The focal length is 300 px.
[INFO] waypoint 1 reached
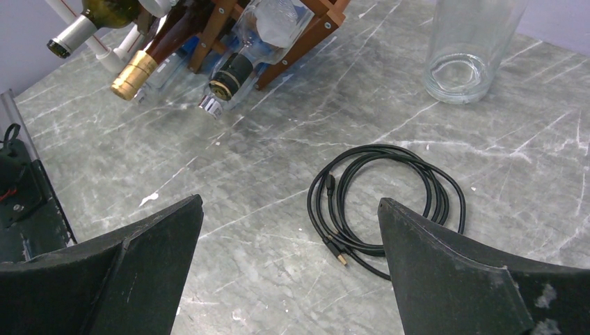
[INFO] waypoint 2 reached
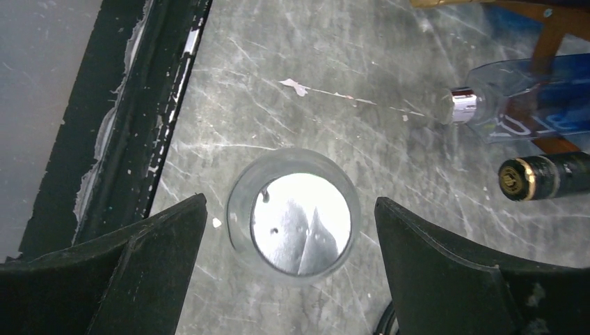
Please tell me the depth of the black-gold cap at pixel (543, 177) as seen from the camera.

It's roughly 7.3 in from the lens.

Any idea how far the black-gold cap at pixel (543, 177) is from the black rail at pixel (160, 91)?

It comes to 14.2 in.

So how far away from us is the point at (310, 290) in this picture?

The depth is 12.7 in.

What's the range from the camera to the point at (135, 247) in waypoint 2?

The depth is 3.4 in.

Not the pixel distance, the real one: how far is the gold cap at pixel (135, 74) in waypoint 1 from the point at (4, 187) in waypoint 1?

My estimate is 13.9 in.

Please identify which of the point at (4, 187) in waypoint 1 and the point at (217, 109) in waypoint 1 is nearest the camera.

The point at (217, 109) in waypoint 1 is nearer the lens.

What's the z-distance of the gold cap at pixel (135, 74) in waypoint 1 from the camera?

Close to 15.2 in.

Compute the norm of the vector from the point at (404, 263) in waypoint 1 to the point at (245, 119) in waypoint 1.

It's about 16.7 in.

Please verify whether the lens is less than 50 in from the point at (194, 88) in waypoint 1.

yes

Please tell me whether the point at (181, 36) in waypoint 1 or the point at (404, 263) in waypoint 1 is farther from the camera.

The point at (181, 36) in waypoint 1 is farther.

